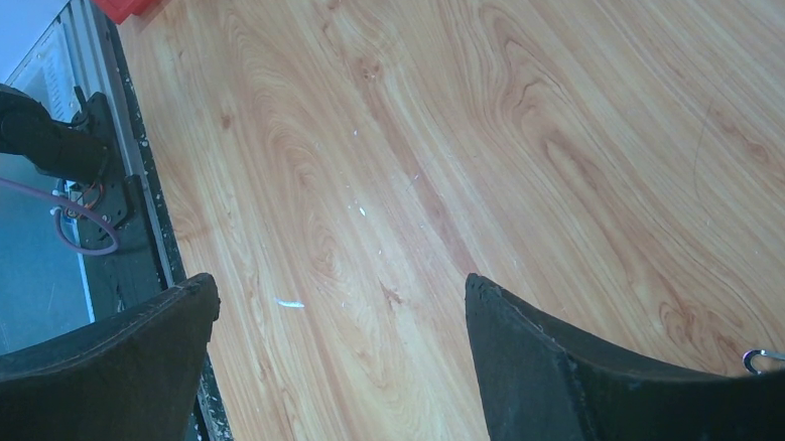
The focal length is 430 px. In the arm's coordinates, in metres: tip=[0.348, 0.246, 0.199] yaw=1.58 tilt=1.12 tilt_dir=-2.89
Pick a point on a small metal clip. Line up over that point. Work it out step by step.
Small metal clip: pixel (754, 352)
Where the gripper would land: (462, 300)
Gap right in the image ≈ 0.157 m
Gap up in the image ≈ -0.032 m
Image right, in the arm's axes = (cos(yaw), sin(yaw)) = (cos(1.58), sin(1.58)) = (-0.009, 1.000)
Image up, in the arm's axes = (-sin(yaw), cos(yaw)) = (-1.000, -0.009)
Move = gap right · image right + gap up · image up = 0.157 · (-0.009, 1.000) + (-0.032) · (-1.000, -0.009) = (0.031, 0.157) m
New position = tip + move = (0.348, 0.246) + (0.031, 0.157) = (0.379, 0.403) m
Distance to move = √(0.031² + 0.157²) = 0.160 m
Lined up already (within 0.02 m)? 0.160 ≥ 0.02, so no
